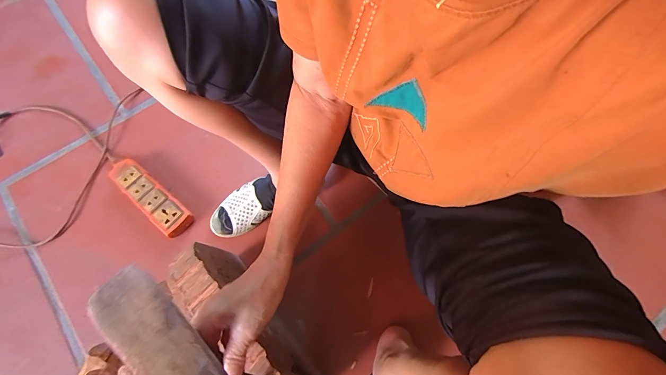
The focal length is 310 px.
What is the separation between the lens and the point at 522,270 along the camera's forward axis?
24.9 centimetres

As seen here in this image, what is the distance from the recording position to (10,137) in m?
0.71

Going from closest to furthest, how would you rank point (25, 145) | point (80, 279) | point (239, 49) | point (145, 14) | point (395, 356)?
point (145, 14) < point (239, 49) < point (395, 356) < point (80, 279) < point (25, 145)

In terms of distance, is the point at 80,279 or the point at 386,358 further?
the point at 80,279

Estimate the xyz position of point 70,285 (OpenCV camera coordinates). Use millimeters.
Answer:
(-500, 186, 595)

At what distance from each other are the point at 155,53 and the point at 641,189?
15.73 inches

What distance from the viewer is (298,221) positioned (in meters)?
0.35

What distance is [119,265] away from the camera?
63.0 centimetres

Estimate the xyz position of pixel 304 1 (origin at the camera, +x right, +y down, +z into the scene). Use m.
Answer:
(-0.024, -0.154, 0.259)

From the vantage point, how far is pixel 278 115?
39.6 centimetres

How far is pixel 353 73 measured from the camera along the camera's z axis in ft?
0.93

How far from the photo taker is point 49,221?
64.5cm

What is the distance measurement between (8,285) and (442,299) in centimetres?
81.6

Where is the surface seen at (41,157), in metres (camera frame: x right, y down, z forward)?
(-0.647, -0.067, 0.695)

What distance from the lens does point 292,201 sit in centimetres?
35.1

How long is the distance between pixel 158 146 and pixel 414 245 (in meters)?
0.60

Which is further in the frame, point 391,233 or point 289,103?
point 391,233

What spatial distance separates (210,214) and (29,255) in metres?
0.36

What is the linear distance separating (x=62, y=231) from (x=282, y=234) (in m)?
0.58

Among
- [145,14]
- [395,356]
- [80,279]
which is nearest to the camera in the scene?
[145,14]

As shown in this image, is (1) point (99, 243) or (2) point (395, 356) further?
(1) point (99, 243)

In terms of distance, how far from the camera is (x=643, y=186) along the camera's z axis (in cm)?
19.1

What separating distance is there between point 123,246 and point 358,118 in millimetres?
565
